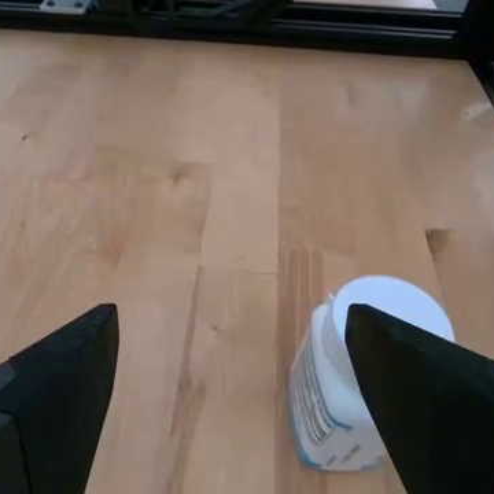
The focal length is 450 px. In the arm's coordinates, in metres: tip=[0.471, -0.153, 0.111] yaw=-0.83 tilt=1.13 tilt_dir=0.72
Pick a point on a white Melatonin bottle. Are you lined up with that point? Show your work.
White Melatonin bottle: pixel (327, 391)
Where the gripper would land if lowered vertically: (199, 477)
Error right in the image ~ 0.041 m
Error up in the image ~ 0.010 m
Image right, in the arm's axes = (cos(yaw), sin(yaw)) = (cos(-0.83), sin(-0.83)) = (0.675, -0.738)
Image up, in the arm's axes = (-sin(yaw), cos(yaw)) = (0.738, 0.675)
Move = error right * image right + error up * image up = 0.041 * (0.675, -0.738) + 0.010 * (0.738, 0.675) = (0.035, -0.024) m
New position = tip + move = (0.471, -0.153) + (0.035, -0.024) = (0.506, -0.177) m
Distance to move = sqrt(0.035**2 + (-0.024)**2) = 0.042 m
Lined up (within 0.02 m)? 0.042 >= 0.02, so no
